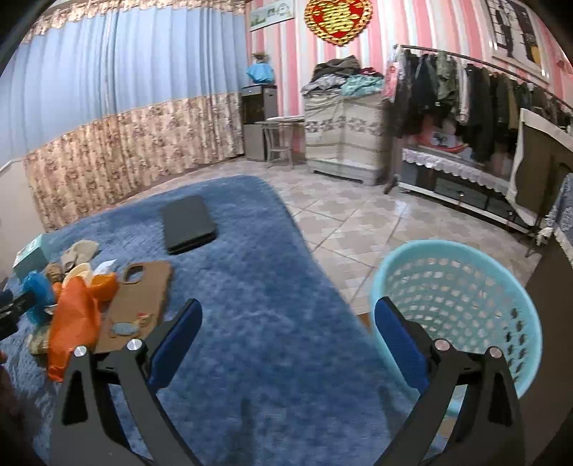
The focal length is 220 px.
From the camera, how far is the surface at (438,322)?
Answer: 30.5 centimeters
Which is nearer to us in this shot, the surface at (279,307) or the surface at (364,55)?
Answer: The surface at (279,307)
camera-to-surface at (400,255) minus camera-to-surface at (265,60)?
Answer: -198.8 centimeters
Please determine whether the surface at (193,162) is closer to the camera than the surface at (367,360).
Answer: Nope
